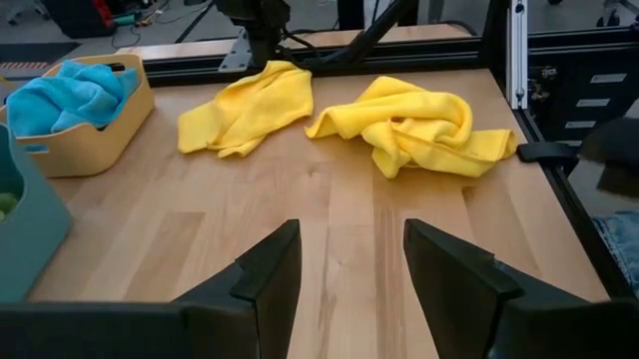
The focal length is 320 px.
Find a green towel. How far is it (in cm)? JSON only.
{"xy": [7, 198], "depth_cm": 31.7}
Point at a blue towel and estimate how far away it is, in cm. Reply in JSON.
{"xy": [76, 98], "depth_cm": 42.1}
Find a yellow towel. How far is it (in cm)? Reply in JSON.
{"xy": [413, 121], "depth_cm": 37.1}
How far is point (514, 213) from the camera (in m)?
0.32
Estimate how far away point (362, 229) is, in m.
0.33
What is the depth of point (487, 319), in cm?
6.1
